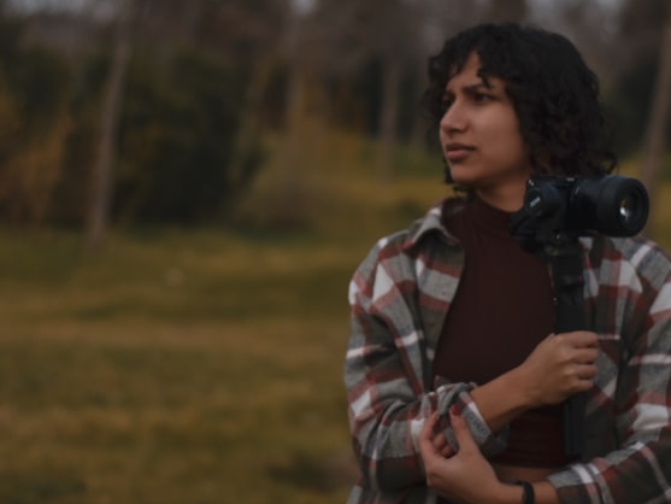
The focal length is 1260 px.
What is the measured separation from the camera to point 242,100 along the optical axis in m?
21.0

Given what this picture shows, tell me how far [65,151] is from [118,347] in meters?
8.55

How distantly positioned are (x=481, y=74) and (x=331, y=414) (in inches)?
249

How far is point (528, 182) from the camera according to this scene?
79.0 inches

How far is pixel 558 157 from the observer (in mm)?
2182

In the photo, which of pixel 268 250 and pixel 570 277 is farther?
pixel 268 250

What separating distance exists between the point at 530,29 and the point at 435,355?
1.92 ft

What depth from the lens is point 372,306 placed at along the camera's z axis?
7.10 ft

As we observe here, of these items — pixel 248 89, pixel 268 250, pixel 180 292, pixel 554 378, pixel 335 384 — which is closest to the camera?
pixel 554 378

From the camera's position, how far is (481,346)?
2.09 metres

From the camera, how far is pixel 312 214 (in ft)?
70.2

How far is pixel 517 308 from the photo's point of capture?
2.09m

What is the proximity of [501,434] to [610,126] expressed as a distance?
0.68 metres

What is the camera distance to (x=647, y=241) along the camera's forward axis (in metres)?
2.13

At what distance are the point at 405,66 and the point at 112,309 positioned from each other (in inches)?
1204

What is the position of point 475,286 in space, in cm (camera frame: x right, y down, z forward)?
(23, 6, 212)

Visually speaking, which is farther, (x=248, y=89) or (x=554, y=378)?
(x=248, y=89)

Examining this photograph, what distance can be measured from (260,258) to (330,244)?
268cm

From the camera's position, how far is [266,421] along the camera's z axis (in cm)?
800

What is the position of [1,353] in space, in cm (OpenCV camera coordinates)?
(-255, 78, 969)

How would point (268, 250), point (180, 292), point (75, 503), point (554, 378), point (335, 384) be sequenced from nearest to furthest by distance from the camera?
point (554, 378)
point (75, 503)
point (335, 384)
point (180, 292)
point (268, 250)

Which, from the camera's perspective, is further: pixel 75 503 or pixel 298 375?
pixel 298 375

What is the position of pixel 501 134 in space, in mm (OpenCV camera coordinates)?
(283, -200, 2145)
